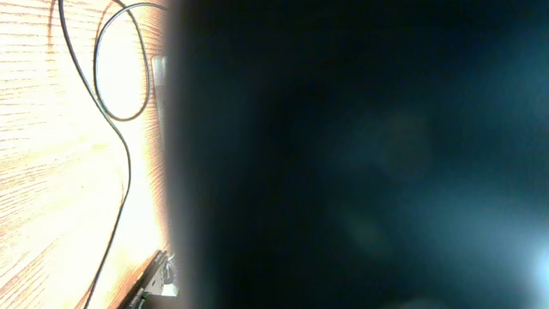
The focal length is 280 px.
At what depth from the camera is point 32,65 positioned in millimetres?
292

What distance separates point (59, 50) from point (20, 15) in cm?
5.1

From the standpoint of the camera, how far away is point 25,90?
28.6cm

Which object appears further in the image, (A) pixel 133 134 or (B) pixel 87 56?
(A) pixel 133 134

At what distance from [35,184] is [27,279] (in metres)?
0.104

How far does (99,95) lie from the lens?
402 millimetres

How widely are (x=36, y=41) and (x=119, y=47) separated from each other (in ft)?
0.509

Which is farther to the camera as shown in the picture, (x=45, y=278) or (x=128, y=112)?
(x=128, y=112)

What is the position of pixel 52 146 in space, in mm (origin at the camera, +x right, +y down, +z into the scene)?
(-262, -11, 323)

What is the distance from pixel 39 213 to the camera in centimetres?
31.0

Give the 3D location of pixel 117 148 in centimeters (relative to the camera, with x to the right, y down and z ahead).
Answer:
(-26.0, -1.3, 45.3)

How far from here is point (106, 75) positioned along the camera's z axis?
41.4cm

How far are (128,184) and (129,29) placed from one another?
0.864ft

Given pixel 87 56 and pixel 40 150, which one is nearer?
pixel 40 150

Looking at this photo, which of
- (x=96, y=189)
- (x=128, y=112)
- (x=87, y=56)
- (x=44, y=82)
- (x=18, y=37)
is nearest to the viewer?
(x=18, y=37)

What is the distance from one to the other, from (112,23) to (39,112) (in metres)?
0.194

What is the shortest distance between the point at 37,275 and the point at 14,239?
2.33 inches

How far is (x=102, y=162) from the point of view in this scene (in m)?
0.417

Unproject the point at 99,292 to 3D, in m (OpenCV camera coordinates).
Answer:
(-0.274, 0.211, 0.427)

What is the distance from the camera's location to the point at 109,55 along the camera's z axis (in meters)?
0.416

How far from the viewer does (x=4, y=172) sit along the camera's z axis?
270 mm

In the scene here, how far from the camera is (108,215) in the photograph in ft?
1.442

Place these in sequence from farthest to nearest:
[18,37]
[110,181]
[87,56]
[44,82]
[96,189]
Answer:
1. [110,181]
2. [96,189]
3. [87,56]
4. [44,82]
5. [18,37]
